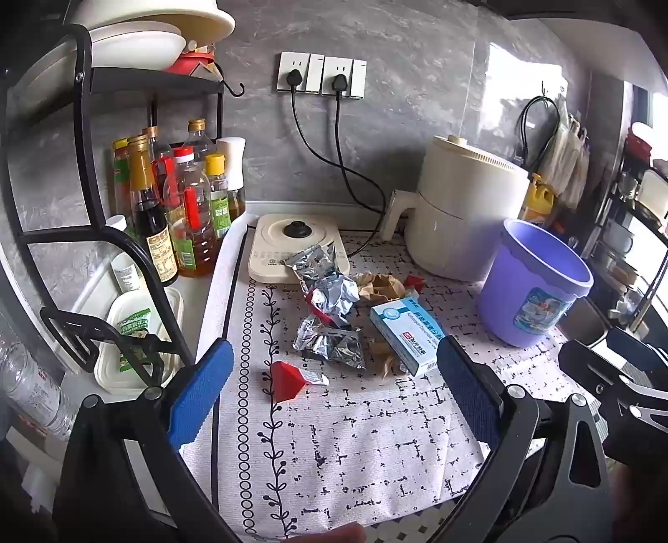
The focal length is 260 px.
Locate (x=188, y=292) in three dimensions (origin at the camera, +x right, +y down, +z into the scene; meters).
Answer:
(-0.237, 0.040, 0.373)

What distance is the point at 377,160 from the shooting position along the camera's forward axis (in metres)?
0.54

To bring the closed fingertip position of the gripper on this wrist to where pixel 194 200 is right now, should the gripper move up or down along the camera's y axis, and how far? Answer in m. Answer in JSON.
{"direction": "up", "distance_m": 0.135}

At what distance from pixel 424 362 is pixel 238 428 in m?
0.21

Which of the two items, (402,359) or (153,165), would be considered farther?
(153,165)

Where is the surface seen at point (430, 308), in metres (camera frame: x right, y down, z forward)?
(0.164, 0.069, 0.409)

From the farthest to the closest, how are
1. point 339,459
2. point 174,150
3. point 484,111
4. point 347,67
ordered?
point 484,111
point 347,67
point 174,150
point 339,459

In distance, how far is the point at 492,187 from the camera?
1.170 feet

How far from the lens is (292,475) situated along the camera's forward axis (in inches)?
7.41

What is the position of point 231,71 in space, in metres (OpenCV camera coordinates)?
(-0.204, -0.393, 0.372)

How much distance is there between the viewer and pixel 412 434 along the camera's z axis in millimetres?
235

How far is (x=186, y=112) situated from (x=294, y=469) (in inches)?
24.59

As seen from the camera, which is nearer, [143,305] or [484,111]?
[143,305]

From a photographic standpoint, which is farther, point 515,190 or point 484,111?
point 484,111

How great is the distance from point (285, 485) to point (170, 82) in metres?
0.43

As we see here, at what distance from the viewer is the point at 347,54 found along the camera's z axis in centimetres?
38.6

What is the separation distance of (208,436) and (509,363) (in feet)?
1.41

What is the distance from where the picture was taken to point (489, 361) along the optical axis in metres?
0.32

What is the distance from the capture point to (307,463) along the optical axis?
20.1 cm

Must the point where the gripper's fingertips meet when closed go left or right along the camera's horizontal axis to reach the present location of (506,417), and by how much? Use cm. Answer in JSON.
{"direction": "right", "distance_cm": 5.5}

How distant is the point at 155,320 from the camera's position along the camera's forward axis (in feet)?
0.97

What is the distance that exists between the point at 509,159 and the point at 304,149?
574 millimetres

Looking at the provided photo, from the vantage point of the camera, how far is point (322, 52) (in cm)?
37.8

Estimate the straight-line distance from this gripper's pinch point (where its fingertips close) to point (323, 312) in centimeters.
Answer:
20.1

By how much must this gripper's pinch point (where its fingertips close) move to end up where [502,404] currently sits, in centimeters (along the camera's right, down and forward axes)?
(5.4, 0.9, -7.0)

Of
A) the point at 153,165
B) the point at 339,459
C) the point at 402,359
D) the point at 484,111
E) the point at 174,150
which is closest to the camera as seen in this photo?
the point at 339,459

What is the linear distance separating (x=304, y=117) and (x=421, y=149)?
0.916ft
